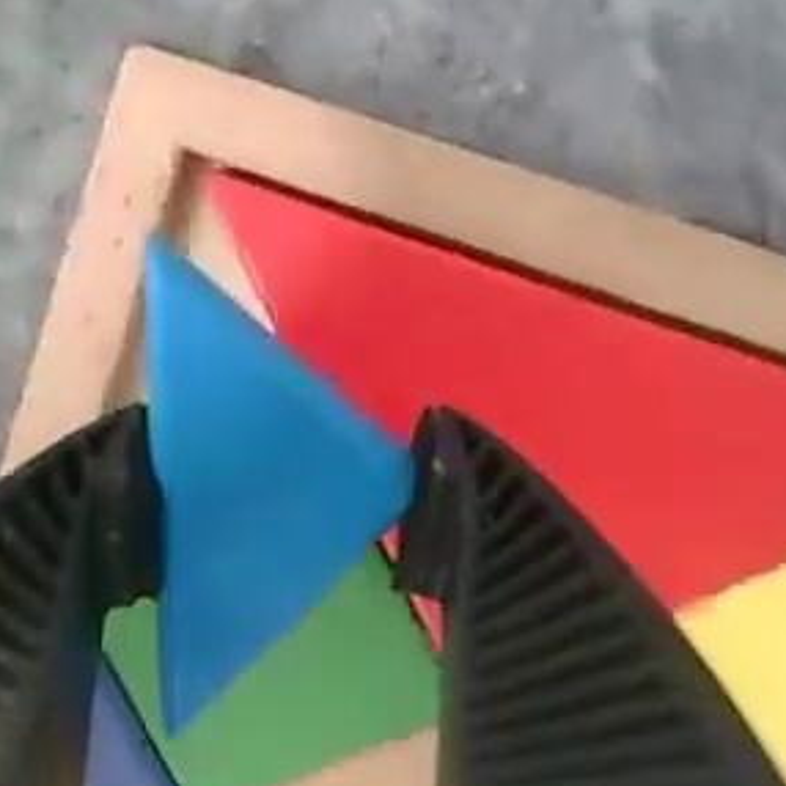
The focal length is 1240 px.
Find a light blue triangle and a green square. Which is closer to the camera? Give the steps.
Light blue triangle: pixel (281, 482), depth: about 11.6 cm
Green square: pixel (342, 688), depth: about 14.8 cm
Comparison: 11.6 < 14.8
Closer to the camera: light blue triangle
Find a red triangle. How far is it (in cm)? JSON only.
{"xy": [713, 460], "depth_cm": 14.0}
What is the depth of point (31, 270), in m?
0.157
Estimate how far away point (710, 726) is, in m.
0.088
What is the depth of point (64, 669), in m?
0.095
